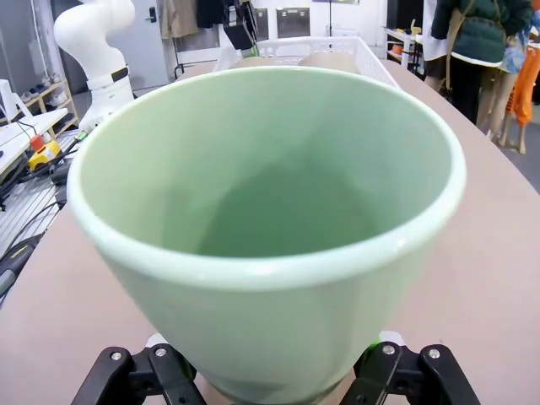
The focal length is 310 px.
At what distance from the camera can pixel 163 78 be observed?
343.3 centimetres

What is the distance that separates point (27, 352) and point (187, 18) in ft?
12.483

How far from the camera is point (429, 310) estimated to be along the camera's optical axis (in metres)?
0.193

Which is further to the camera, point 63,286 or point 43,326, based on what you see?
point 63,286

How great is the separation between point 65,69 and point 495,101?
16.587 feet

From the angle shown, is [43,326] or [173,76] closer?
[43,326]

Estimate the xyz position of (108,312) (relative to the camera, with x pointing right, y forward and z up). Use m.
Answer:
(-0.125, 0.205, -0.076)

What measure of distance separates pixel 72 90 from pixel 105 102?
168.52 inches

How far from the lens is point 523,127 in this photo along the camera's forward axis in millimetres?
1871

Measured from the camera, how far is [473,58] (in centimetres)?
119.8

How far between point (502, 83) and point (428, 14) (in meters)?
0.649

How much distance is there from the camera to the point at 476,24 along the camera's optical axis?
3.602ft

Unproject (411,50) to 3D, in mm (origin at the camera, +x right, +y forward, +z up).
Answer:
(1238, 2240, 1440)

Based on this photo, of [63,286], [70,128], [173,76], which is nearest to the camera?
[63,286]

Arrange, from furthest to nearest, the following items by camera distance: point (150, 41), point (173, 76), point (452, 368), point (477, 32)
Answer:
point (173, 76)
point (150, 41)
point (477, 32)
point (452, 368)

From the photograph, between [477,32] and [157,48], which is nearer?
[477,32]

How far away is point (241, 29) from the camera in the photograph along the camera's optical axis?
1.139ft

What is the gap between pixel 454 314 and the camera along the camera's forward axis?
0.187 m

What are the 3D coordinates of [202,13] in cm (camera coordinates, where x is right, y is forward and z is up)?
(-79.9, 300.4, 235.3)

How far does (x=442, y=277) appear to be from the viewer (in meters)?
0.213

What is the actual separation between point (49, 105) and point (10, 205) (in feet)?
8.667

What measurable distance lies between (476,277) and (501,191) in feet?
0.497

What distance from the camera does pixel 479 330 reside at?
173mm
